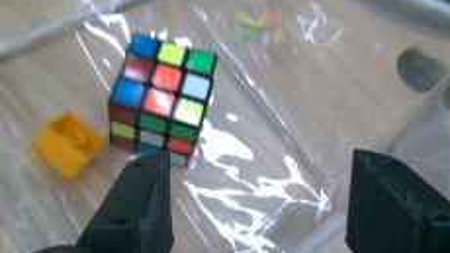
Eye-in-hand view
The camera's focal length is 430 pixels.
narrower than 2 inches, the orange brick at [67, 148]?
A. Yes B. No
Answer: A
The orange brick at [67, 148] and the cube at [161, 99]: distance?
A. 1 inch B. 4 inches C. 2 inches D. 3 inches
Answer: D
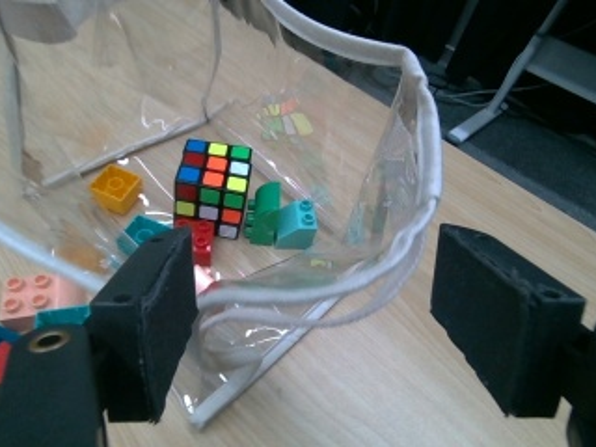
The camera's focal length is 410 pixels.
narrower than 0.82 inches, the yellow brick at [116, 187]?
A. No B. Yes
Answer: A
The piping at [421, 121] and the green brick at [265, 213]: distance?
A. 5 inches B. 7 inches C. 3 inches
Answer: B
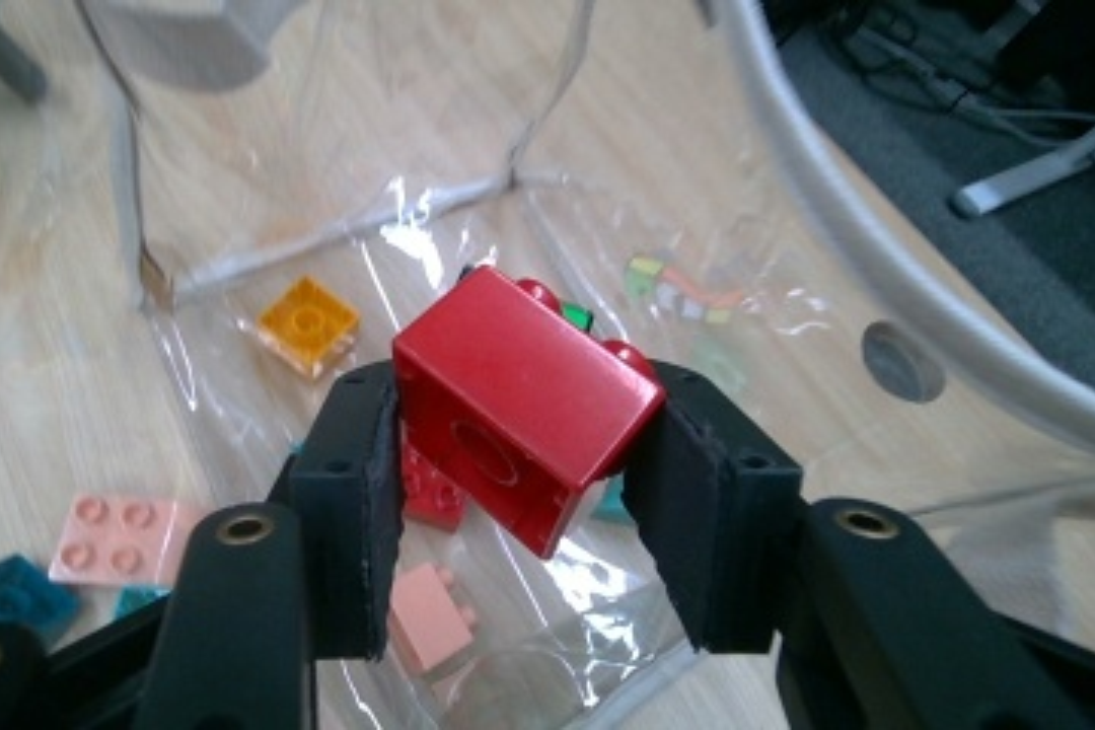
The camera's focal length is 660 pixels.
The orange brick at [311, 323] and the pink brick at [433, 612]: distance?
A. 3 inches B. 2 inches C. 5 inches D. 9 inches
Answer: C
